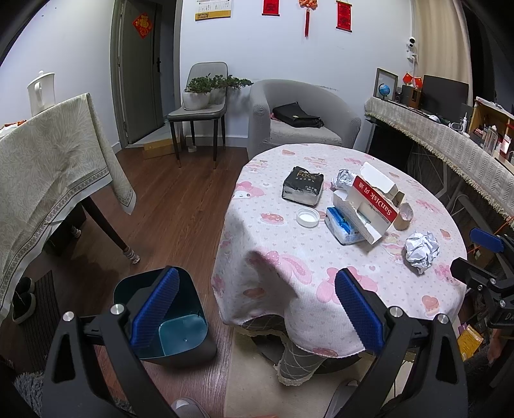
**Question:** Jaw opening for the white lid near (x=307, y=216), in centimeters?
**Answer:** 3.2 cm

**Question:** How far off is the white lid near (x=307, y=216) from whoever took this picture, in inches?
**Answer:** 10.2 in

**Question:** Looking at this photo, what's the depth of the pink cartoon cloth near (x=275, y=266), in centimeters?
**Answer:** 20.2 cm

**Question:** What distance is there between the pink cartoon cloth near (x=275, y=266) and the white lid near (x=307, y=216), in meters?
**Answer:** 0.091 m

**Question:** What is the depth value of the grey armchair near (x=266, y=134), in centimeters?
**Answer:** 108.6 cm

